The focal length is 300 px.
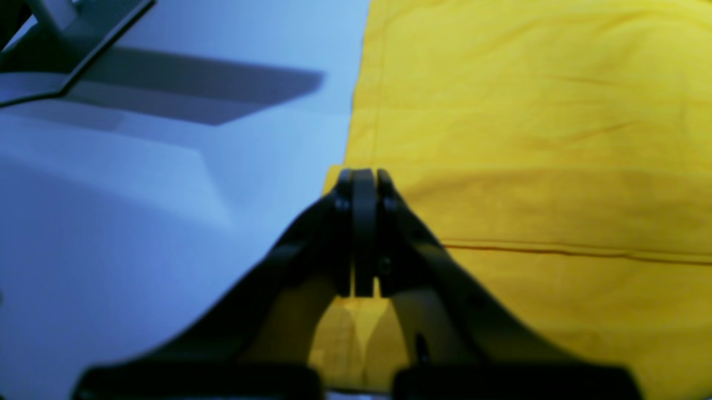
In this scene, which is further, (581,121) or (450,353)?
(581,121)

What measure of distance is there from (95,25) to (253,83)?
0.338 metres

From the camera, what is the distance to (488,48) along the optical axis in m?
0.256

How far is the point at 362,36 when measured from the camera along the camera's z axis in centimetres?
30.6

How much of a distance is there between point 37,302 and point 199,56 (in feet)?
0.942

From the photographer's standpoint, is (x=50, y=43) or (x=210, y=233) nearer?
(x=210, y=233)

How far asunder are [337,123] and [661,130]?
8.67 inches

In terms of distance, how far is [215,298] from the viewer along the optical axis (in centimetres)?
18.6

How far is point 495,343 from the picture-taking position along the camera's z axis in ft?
0.174

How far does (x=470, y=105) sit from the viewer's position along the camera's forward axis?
9.02 inches

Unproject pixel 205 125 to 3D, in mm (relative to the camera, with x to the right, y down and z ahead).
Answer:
(-146, -73, 282)

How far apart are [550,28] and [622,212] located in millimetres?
175

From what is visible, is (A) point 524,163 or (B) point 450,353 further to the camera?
(A) point 524,163

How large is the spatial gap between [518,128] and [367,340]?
0.171m

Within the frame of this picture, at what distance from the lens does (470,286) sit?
6.7 cm

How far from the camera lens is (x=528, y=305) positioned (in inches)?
6.11

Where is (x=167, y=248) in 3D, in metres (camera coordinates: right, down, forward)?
(-0.138, 0.032, 0.214)

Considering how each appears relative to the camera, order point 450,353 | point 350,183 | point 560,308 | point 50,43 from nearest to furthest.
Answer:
point 450,353 → point 350,183 → point 560,308 → point 50,43

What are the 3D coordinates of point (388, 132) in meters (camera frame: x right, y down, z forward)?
(0.020, -0.054, 0.232)

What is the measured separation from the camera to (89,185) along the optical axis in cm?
26.3

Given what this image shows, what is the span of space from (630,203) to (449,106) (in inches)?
5.12

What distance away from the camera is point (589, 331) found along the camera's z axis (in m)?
0.145

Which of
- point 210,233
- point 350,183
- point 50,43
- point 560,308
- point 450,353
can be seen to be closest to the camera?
point 450,353
